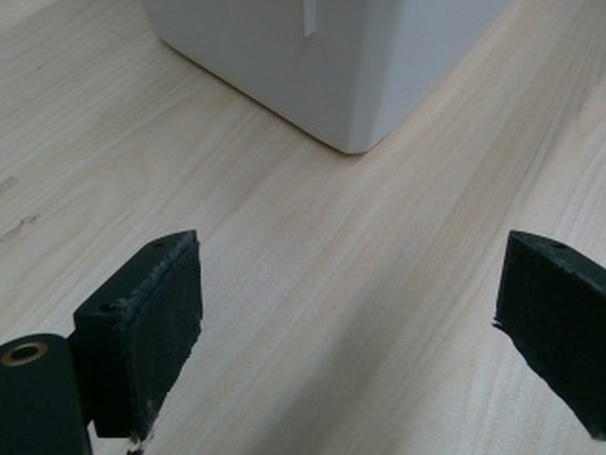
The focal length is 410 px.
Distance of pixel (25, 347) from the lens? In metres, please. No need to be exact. 0.07
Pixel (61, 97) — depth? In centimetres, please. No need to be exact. 23
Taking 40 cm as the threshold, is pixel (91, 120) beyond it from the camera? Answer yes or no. No
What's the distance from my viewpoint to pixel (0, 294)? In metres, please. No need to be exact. 0.18
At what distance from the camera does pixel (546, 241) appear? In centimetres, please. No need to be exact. 9
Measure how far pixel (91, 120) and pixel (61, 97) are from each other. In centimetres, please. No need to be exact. 3
